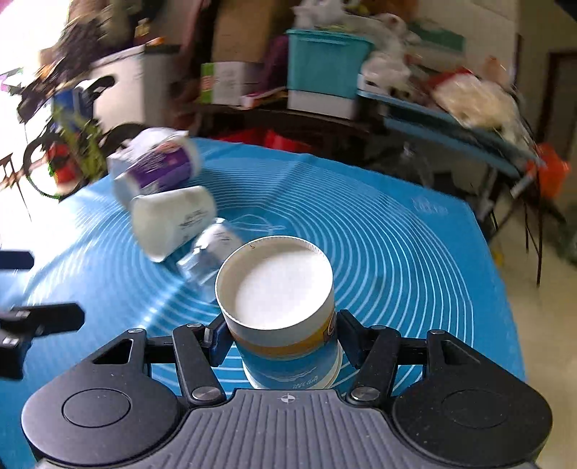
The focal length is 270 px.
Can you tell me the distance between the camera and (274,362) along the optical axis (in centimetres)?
10.3

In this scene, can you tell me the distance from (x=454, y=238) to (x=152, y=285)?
382mm

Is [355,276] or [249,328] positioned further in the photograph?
[355,276]

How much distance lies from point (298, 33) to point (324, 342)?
1.053 meters

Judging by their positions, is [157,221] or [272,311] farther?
[157,221]

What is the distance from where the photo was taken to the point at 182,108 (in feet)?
3.690

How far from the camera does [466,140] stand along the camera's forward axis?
0.736 m

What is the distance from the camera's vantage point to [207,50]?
37.94 inches

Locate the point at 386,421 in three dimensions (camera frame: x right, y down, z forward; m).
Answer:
(0.021, 0.036, 0.047)

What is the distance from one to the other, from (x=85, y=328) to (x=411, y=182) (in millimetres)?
965

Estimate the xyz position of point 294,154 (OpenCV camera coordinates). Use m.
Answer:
(0.012, -0.204, 0.531)

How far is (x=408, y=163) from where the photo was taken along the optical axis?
819 millimetres

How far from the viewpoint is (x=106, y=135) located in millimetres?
740

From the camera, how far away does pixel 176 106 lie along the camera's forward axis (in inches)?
45.01

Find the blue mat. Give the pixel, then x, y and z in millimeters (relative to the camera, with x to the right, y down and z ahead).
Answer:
(415,253), at (149, -1, 294)

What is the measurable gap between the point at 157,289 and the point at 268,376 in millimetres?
149

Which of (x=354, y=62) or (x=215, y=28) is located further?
(x=215, y=28)

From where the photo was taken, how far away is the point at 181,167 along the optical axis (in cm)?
33.5
